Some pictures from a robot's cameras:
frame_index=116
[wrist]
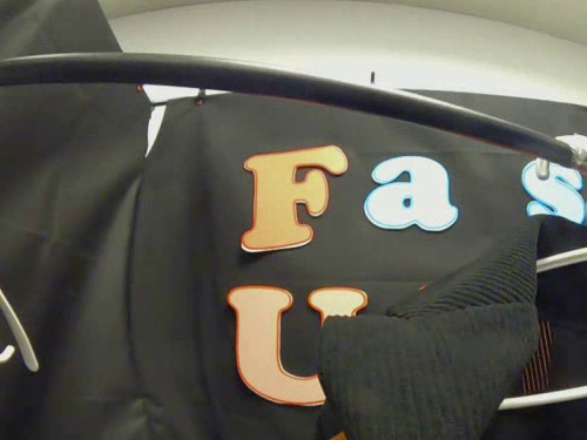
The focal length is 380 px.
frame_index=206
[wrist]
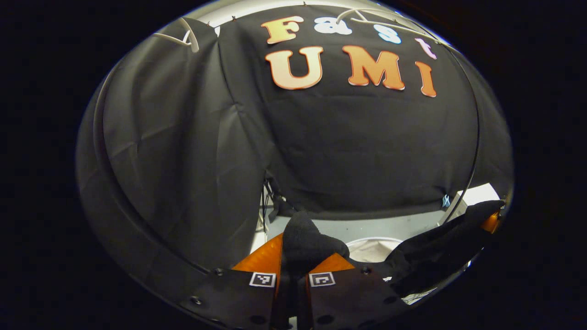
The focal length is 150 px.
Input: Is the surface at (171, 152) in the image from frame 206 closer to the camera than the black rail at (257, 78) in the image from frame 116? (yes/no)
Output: No
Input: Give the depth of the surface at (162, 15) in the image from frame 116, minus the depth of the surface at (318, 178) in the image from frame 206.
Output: 108.0 cm
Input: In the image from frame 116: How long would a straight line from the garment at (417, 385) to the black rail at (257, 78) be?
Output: About 17.8 cm
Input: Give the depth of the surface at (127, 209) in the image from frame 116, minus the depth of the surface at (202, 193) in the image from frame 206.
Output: 38.8 cm
